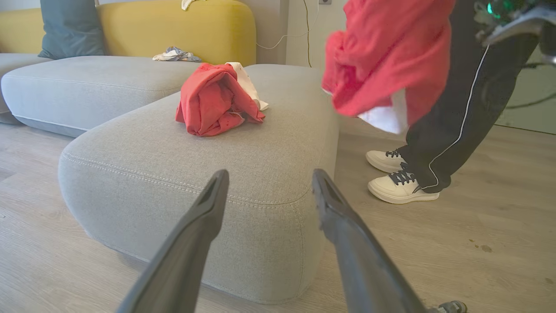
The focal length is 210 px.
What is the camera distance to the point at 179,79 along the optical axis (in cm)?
86.8

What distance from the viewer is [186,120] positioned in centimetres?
39.0

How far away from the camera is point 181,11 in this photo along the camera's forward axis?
1136mm

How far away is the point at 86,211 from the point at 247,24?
1.160m

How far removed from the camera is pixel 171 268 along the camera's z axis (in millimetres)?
61

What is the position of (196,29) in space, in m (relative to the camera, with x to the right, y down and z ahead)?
(-0.437, -0.662, 1.148)

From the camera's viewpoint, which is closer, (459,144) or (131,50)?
(459,144)

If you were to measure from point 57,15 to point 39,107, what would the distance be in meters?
0.680

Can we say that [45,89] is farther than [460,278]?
Yes

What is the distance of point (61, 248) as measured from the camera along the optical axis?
58.1 centimetres

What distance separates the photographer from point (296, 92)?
0.688m

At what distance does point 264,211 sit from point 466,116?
24.73 inches

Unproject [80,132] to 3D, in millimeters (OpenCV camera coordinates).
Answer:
(-925, -86, 975)

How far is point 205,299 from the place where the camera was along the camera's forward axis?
1.622 feet

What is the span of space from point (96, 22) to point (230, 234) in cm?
166.6

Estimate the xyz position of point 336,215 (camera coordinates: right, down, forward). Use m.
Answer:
(0.022, 0.024, 0.079)

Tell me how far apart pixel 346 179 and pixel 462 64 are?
1.846 feet

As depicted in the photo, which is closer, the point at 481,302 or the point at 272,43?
the point at 481,302

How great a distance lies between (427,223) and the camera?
735 mm

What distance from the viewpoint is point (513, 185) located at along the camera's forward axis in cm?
92.0

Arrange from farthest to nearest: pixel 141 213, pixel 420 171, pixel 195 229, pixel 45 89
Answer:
pixel 45 89
pixel 420 171
pixel 141 213
pixel 195 229

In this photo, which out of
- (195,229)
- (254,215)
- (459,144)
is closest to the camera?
(195,229)

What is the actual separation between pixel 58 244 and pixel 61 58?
127.0cm
